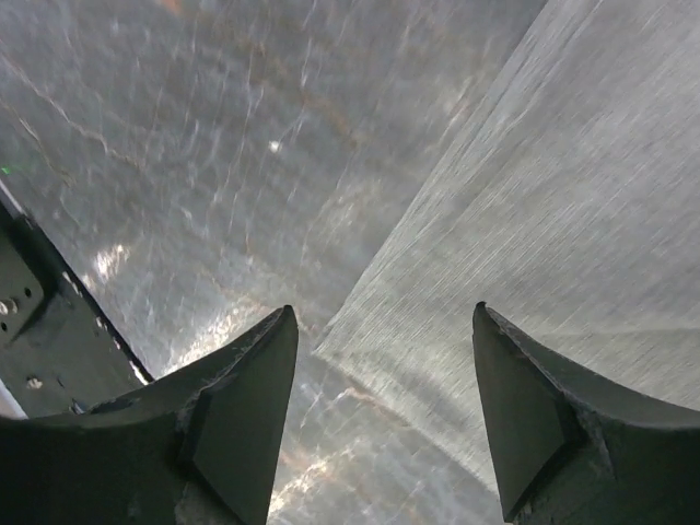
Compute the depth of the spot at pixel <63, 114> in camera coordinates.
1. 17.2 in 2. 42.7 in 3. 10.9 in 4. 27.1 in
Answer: 3
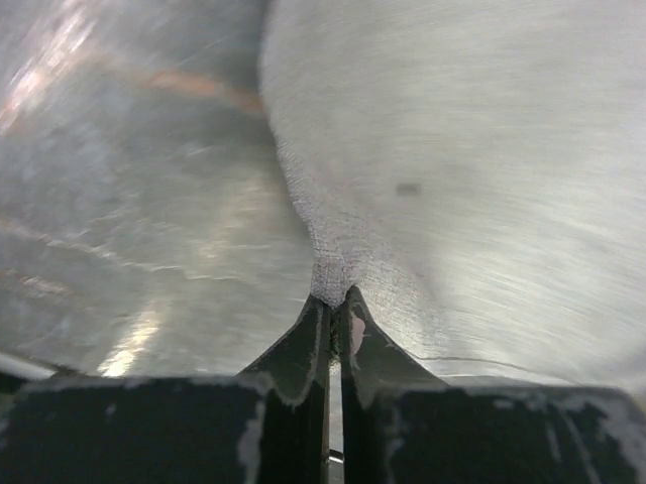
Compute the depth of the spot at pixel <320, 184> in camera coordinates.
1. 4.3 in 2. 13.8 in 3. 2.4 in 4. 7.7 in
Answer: 4
